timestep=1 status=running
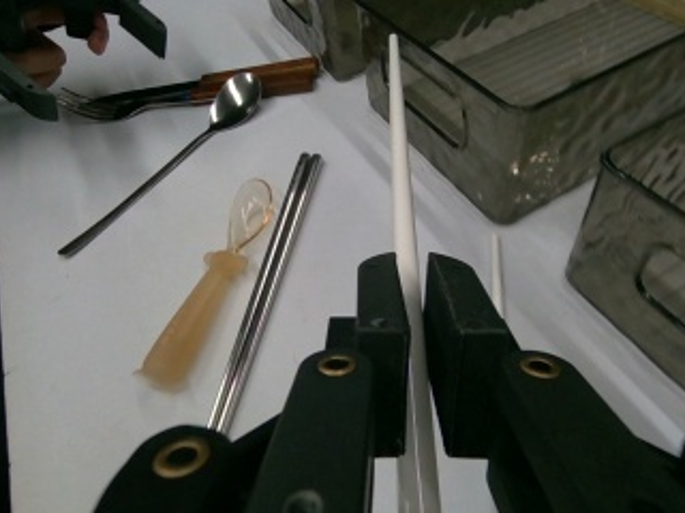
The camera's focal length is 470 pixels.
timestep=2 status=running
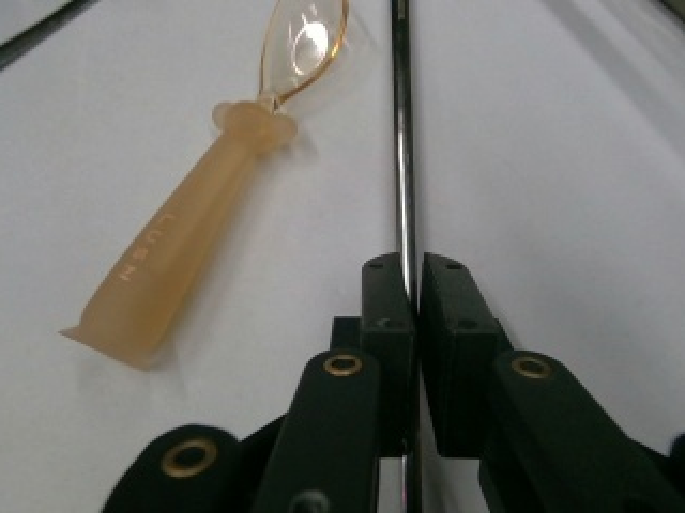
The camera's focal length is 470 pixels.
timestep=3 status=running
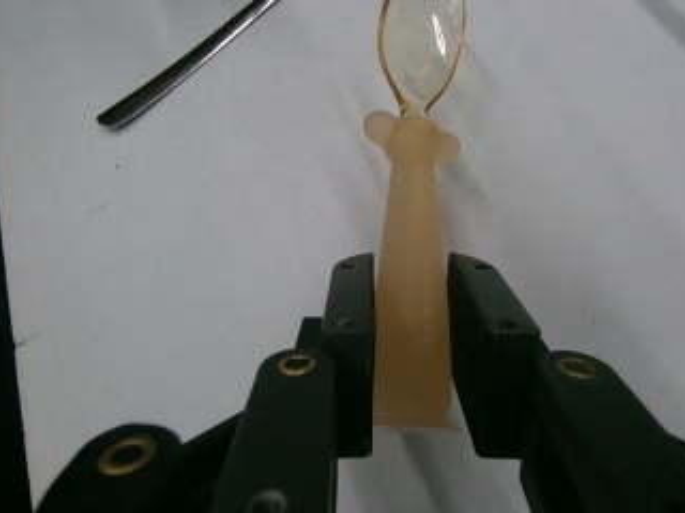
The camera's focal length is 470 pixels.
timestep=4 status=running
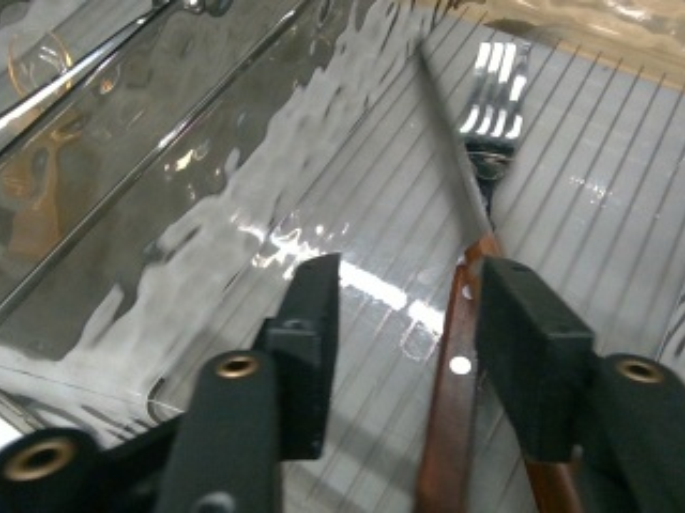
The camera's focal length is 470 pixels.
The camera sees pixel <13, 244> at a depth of one hundred forty-two millimetres.
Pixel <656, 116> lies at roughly two hundred millimetres from the camera.
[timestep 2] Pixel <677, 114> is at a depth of one hundred thirty-one millimetres.
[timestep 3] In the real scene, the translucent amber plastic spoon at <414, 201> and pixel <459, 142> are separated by fifty-three millimetres, point to point.
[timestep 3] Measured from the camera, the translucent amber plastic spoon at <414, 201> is ninety-five millimetres away.
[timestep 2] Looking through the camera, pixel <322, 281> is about one hundred twenty-two millimetres away.
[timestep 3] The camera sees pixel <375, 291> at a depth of eighty-six millimetres.
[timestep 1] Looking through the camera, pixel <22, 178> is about three hundred fifty-two millimetres away.
